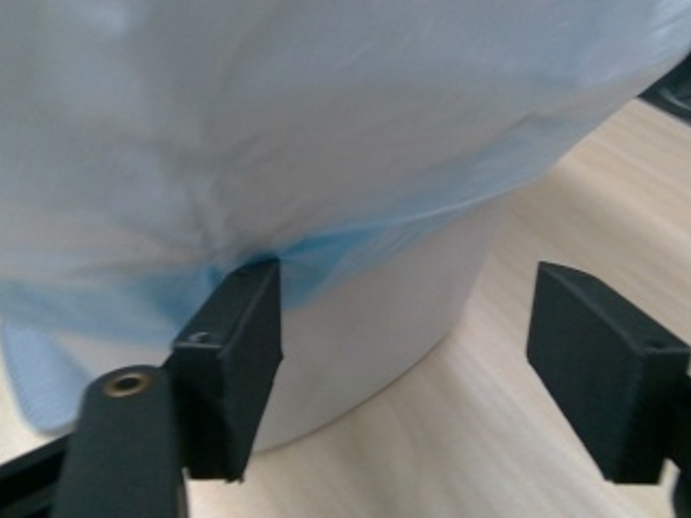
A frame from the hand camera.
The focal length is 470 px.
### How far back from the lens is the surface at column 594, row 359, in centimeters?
Maybe 7.9 cm.

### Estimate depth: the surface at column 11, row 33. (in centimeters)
Close to 6.2 cm.

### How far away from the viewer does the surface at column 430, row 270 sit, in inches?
7.1 in or so.

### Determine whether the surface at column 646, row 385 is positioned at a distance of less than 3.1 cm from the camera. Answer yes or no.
no

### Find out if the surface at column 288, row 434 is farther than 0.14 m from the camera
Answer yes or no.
yes

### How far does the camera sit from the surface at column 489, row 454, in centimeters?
Approximately 19.8 cm.

